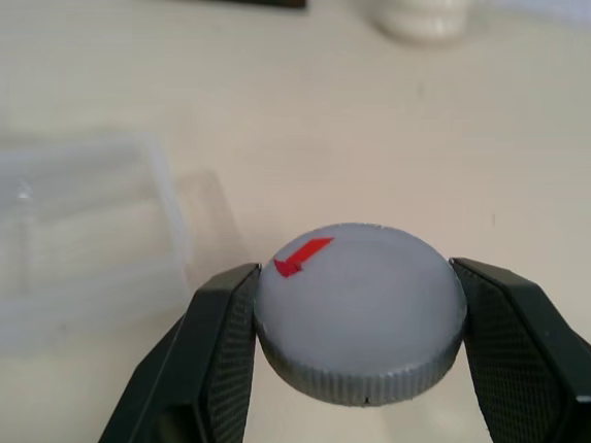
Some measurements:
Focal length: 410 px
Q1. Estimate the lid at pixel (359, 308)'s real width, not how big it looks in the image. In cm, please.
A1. 4.7 cm

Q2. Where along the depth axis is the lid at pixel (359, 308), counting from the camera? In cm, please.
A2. I'd say 8.6 cm.

